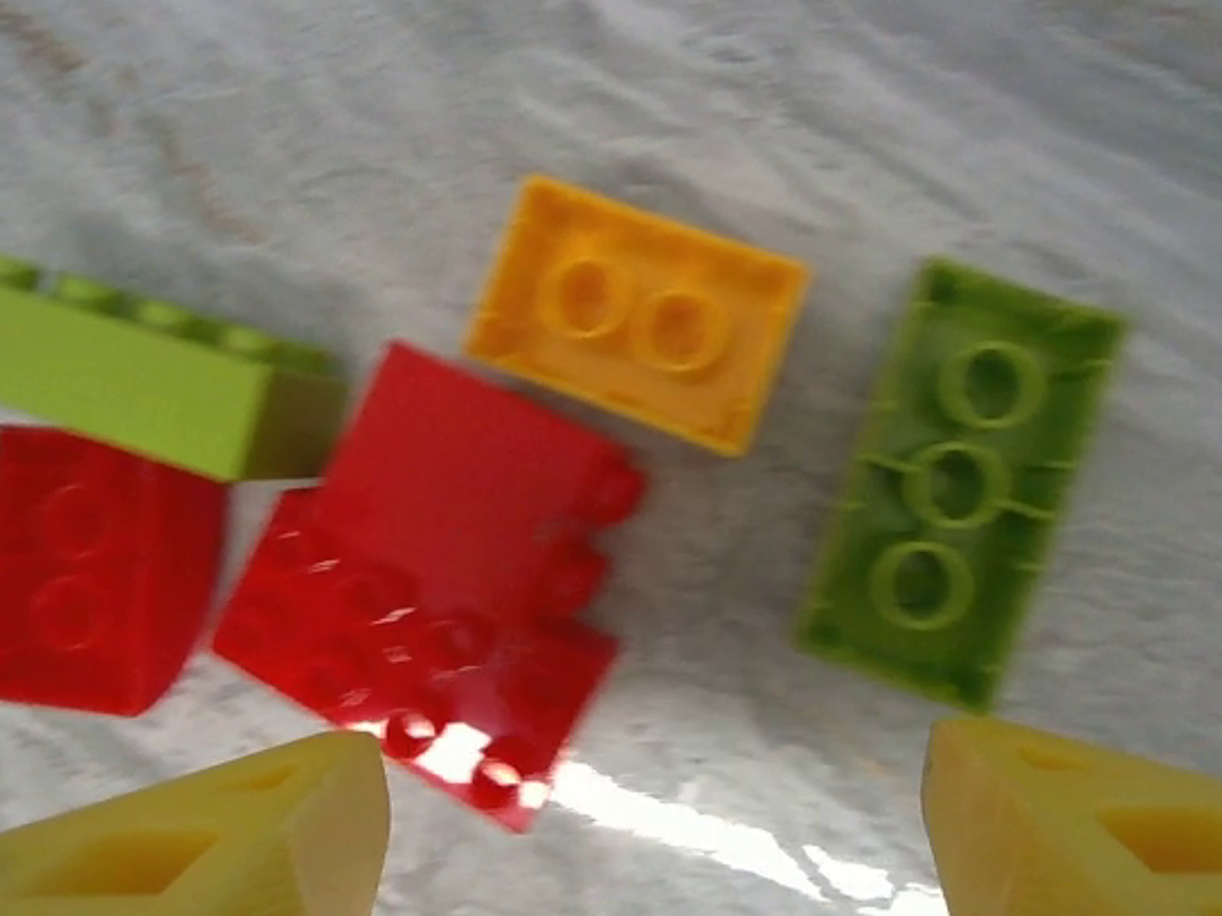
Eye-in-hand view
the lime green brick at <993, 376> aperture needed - 3.0 centimetres
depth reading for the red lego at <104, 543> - 15.0 centimetres
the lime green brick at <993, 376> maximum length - 6.2 centimetres
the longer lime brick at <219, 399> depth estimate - 13.7 centimetres
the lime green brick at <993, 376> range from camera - 13.5 centimetres
